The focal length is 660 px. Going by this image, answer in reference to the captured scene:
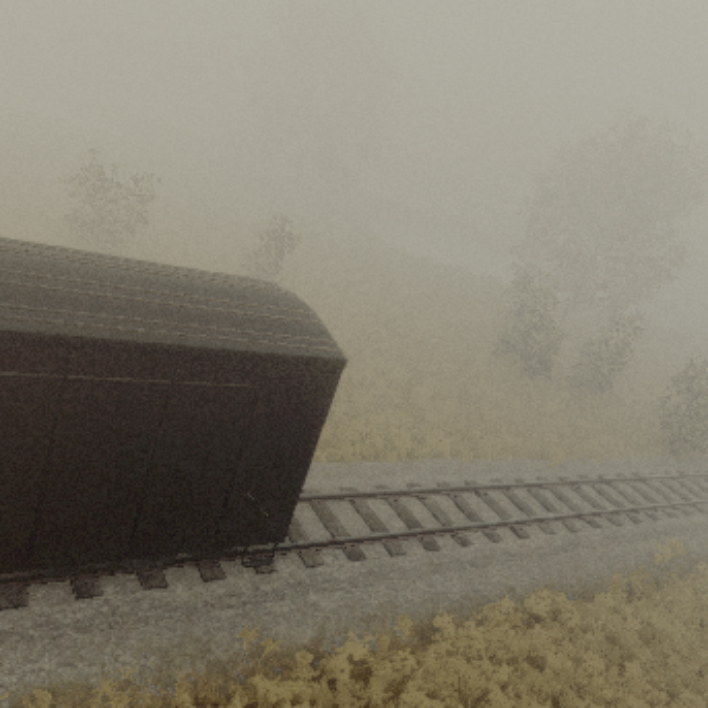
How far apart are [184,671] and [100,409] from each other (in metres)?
4.53

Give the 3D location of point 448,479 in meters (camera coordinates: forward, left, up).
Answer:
(18.44, -2.74, -3.56)

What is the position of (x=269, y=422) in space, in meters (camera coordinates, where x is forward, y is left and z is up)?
(10.57, 1.28, -1.07)

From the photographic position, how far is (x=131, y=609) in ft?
36.6

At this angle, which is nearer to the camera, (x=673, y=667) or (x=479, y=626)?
(x=479, y=626)

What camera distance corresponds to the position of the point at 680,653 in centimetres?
1500

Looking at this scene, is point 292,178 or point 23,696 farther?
point 292,178

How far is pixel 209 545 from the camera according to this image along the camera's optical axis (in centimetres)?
1115

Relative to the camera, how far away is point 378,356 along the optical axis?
2723cm

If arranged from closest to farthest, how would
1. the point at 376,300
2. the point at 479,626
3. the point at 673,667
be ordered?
the point at 479,626, the point at 673,667, the point at 376,300

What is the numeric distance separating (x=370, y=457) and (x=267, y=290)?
862 centimetres

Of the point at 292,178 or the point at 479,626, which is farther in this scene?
the point at 292,178

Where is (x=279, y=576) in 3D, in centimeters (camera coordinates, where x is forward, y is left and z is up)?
(1278, 136, -425)

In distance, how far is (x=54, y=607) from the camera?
1072 centimetres

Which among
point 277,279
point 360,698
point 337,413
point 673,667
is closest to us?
point 360,698

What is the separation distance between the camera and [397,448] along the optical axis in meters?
20.0

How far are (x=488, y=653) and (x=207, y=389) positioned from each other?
8.01 metres

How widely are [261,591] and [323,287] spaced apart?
2278cm

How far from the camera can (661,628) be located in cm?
1544

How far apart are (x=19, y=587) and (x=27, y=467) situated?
2.94 metres

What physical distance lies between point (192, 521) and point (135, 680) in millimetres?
2399
